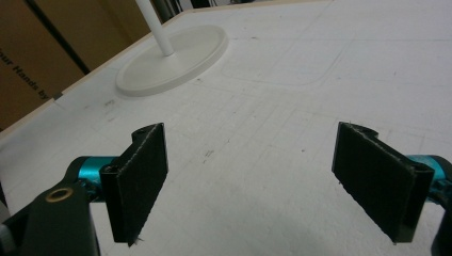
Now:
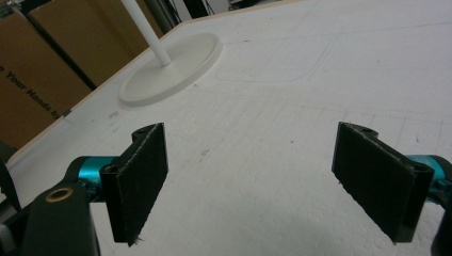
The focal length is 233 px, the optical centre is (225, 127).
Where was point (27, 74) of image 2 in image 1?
[14, 49]
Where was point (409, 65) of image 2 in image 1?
[428, 81]
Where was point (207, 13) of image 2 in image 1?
[209, 4]
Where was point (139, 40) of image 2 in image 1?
[136, 24]
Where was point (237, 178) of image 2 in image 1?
[243, 184]
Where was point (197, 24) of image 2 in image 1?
[201, 14]
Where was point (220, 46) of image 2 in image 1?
[226, 40]
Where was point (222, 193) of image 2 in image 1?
[227, 199]
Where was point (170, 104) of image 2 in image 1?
[171, 97]
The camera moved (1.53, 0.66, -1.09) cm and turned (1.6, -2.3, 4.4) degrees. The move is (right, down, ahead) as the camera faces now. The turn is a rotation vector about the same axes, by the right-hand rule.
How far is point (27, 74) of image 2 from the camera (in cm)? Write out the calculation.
Match in image 1: (14, 49)
Lens distortion: small
Corrected for the turn = (14, 49) rotated by (-1.6, 2.3, -4.4) degrees = (27, 74)
Disparity in x = 27 - 27 = 0 px, too small to triangulate
Depth by eye ≈ 147.4 cm
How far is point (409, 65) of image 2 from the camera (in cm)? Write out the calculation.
Match in image 1: (428, 81)
Lens distortion: small
Corrected for the turn = (428, 81) rotated by (-1.6, 2.3, -4.4) degrees = (440, 70)
Disparity in x = 440 - 409 = 31 px
Pixels from centre = 440 - 225 = 215 px
Depth = (focal length × move right - pixels from centre × move ahead) / disparity = (233 × 1.53 - 215 × (-1.09)) / 31 = (356.49 - (-234.35)) / 31 = 590.84 / 31 = 19.1 cm
